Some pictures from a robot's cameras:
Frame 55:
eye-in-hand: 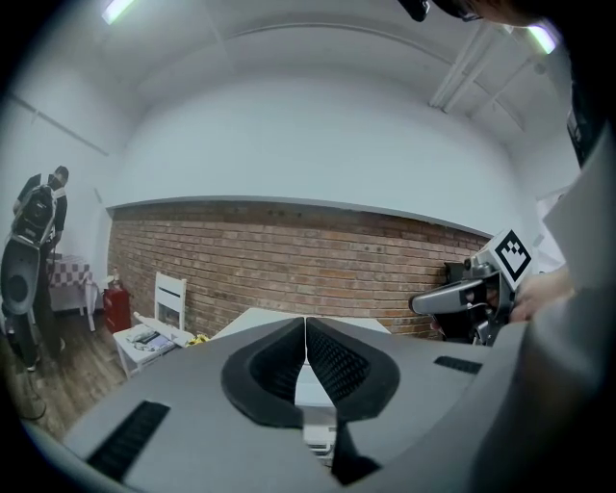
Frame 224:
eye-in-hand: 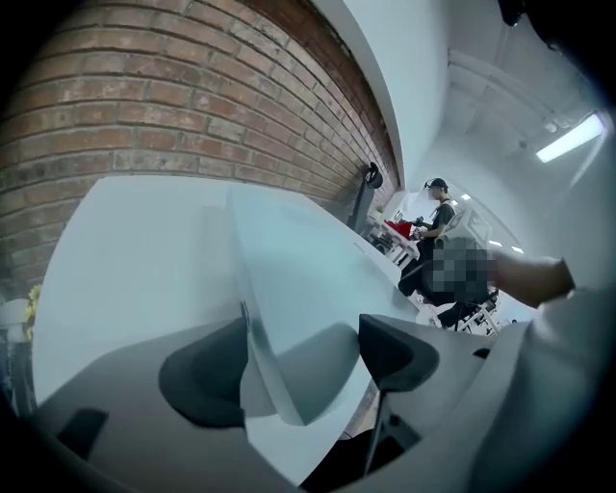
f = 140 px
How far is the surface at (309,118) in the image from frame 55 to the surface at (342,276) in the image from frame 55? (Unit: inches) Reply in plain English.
~43.1 inches

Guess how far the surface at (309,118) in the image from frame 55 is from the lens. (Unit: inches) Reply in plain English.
Its depth is about 32.0 inches.

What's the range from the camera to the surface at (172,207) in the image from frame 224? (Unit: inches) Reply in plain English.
It's 8.4 inches away.

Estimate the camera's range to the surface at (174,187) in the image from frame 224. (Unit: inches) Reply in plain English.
It's 10.4 inches away.

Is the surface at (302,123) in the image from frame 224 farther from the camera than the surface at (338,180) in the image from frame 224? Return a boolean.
False

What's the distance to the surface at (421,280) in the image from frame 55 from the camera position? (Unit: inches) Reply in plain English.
The surface at (421,280) in the image from frame 55 sits about 33.0 inches away.

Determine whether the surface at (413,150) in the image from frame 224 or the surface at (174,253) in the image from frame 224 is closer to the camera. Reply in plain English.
The surface at (174,253) in the image from frame 224, it seems.

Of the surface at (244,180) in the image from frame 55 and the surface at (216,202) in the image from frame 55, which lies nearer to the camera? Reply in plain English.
The surface at (244,180) in the image from frame 55 is the nearer one.

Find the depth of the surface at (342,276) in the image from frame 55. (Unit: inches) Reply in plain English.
Looks like 33.9 inches.

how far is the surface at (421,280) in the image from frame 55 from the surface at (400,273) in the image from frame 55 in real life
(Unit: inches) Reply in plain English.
~7.5 inches

